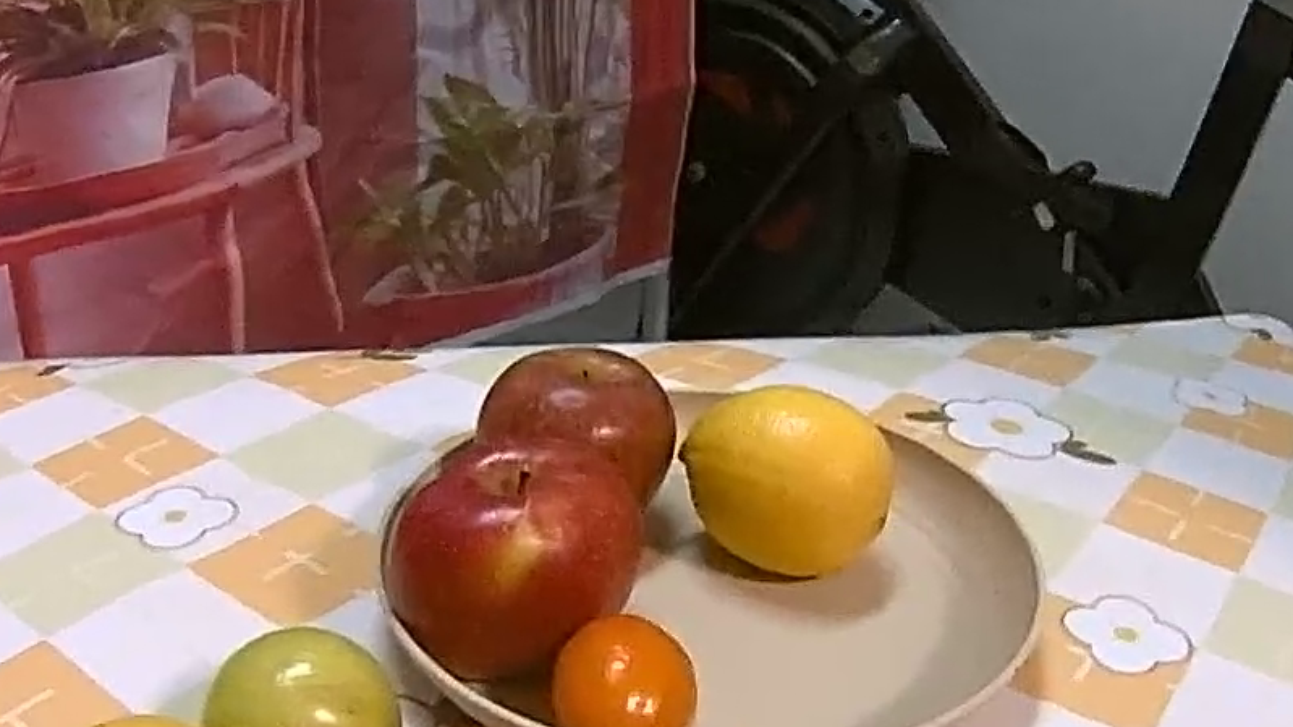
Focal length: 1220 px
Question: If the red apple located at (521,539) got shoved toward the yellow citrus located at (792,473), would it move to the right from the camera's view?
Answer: yes

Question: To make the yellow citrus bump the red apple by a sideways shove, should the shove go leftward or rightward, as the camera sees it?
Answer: leftward

